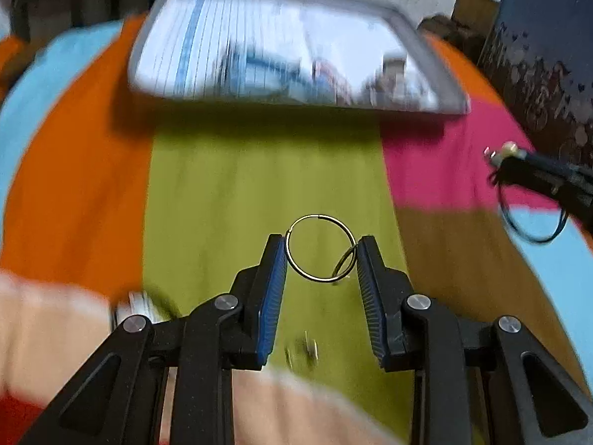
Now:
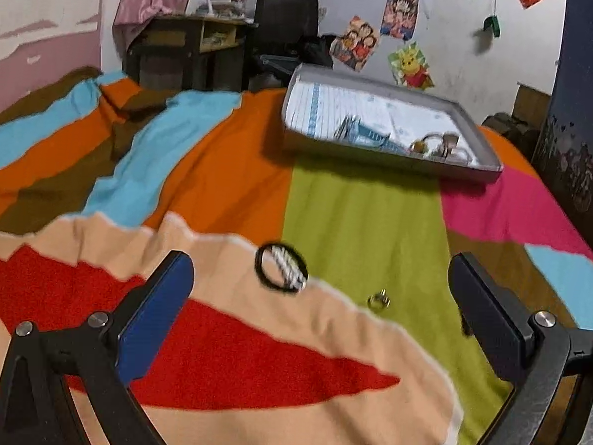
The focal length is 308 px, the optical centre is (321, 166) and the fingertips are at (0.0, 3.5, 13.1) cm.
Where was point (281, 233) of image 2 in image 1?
[140, 268]
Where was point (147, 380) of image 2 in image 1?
out of view
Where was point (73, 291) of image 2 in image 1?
out of view
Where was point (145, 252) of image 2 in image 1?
out of view
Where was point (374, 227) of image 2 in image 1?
[283, 225]
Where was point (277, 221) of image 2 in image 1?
[133, 246]
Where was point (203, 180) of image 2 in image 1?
[31, 197]
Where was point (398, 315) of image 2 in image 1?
[333, 370]
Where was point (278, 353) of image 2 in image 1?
out of view
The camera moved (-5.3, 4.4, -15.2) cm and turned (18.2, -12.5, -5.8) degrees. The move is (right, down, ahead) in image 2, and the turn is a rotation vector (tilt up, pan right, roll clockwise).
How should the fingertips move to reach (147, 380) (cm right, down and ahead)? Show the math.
Match in image 1: out of view, so can't triangulate
Estimated depth ≈ 14.9 cm
Right of the camera ≈ -12.1 cm
Down from the camera ≈ 14.9 cm
From the fingertips = (right, down, depth) - fingertips = (-12.1, 14.9, 14.9) - (0.0, 3.5, 13.1) = (-12.1, 11.4, 1.8) cm
Between the fingers? no
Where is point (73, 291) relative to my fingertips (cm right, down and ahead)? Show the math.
Match in image 1: out of view, so can't triangulate
Estimated depth ≈ 18.4 cm
Right of the camera ≈ -21.4 cm
Down from the camera ≈ 10.7 cm
From the fingertips = (right, down, depth) - fingertips = (-21.4, 10.7, 18.4) - (0.0, 3.5, 13.1) = (-21.4, 7.2, 5.3) cm
Between the fingers? no
